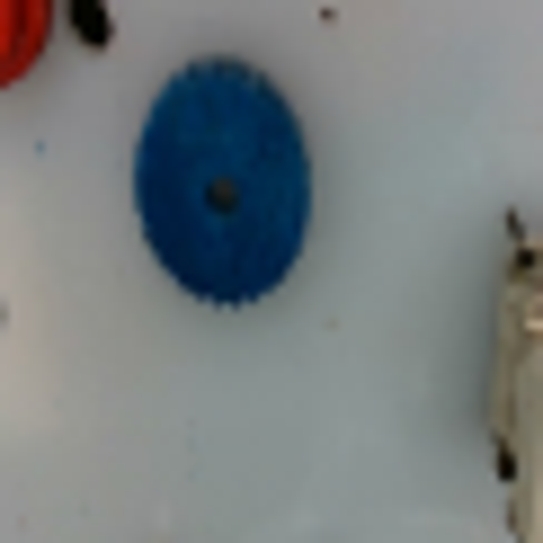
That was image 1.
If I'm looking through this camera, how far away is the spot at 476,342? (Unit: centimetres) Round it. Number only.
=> 28
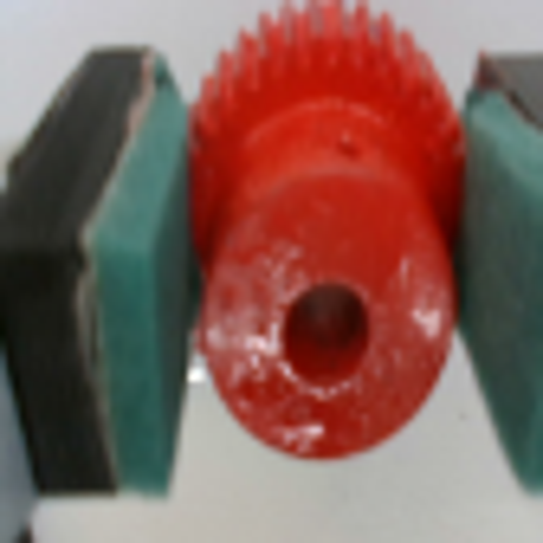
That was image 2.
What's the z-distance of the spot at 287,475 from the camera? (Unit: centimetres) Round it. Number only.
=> 35
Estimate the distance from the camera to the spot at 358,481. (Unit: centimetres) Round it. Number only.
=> 35
